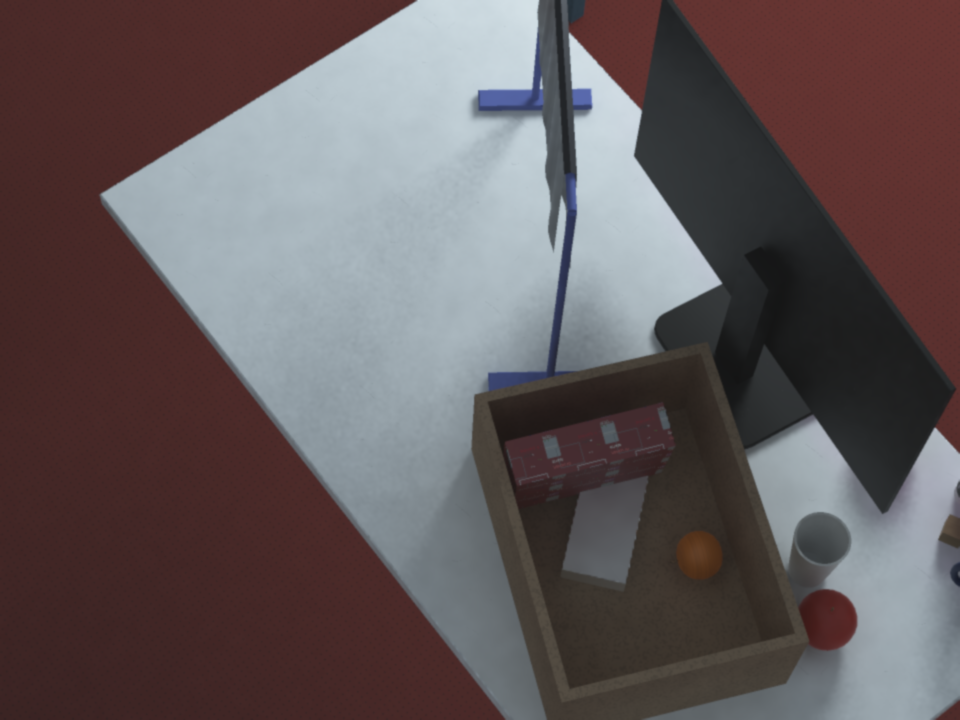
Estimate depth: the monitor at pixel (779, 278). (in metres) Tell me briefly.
2.49 m from the camera.
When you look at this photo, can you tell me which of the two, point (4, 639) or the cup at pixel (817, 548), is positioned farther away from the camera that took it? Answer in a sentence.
Point (4, 639) is the more distant one.
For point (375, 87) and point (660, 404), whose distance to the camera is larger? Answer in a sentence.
Point (375, 87) sits farther back.
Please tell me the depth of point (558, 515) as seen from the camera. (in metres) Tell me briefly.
Approximately 2.65 m.
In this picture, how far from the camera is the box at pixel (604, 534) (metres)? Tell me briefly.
2.61 m.
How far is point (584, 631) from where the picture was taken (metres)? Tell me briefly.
2.58 m from the camera.
